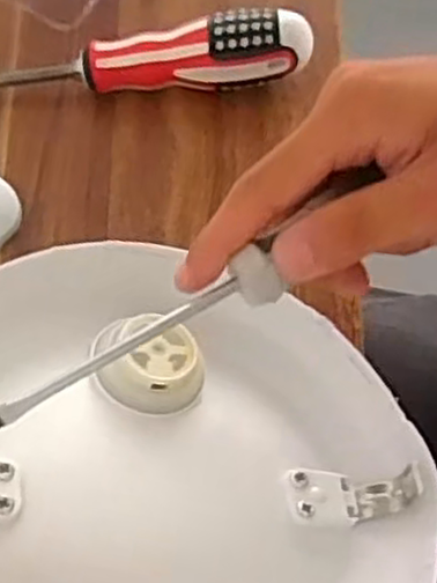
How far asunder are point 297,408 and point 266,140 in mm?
159

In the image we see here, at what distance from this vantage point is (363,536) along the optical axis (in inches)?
12.60

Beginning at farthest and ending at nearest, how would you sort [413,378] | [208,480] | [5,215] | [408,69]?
[413,378] → [5,215] → [208,480] → [408,69]

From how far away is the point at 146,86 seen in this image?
43.9 cm

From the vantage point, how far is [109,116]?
0.444 m

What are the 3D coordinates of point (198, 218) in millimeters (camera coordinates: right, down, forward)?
(-10, -36, 415)

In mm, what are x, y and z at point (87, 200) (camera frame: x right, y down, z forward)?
(-66, -45, 420)

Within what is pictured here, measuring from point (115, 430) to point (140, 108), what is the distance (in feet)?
0.656

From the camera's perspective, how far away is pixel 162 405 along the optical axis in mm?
319

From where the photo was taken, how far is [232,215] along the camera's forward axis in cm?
28.3

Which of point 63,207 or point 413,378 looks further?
point 413,378

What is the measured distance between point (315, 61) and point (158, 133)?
3.67 inches

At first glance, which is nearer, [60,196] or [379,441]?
[379,441]

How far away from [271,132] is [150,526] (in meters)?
0.229

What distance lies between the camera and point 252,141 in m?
0.440

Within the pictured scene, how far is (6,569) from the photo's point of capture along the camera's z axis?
0.896 ft

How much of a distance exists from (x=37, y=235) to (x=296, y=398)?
6.25 inches

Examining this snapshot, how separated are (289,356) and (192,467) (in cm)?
7.0

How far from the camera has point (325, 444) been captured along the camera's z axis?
1.116 ft

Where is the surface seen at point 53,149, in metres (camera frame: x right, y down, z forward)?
(-0.085, -0.072, 0.429)

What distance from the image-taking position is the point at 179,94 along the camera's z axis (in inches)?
17.48

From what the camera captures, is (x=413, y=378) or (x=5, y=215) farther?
(x=413, y=378)

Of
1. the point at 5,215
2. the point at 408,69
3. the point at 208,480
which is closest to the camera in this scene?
the point at 408,69
